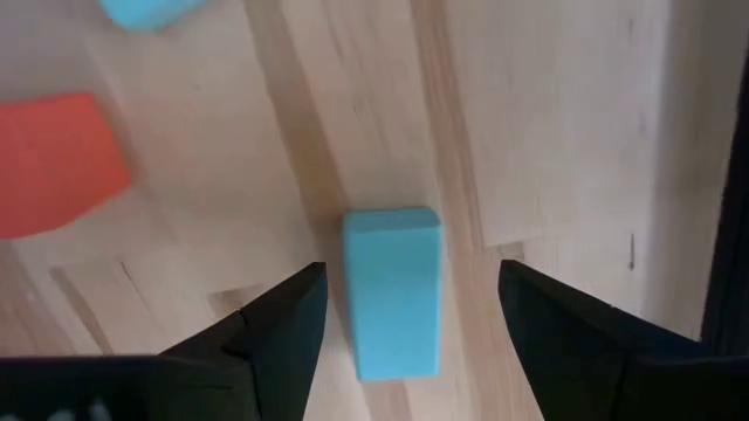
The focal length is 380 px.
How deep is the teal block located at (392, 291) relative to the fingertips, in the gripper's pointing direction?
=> 0.3 inches.
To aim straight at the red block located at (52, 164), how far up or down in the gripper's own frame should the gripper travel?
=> Up 1.4 inches.
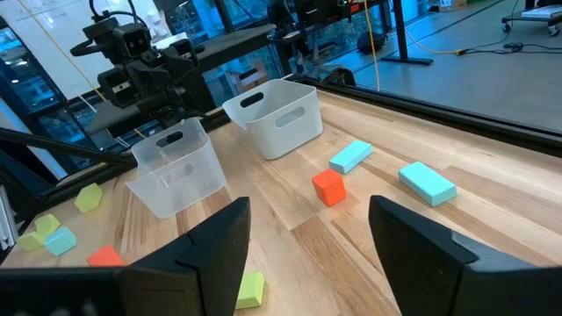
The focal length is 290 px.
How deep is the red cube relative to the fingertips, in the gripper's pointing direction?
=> 8.4 inches.
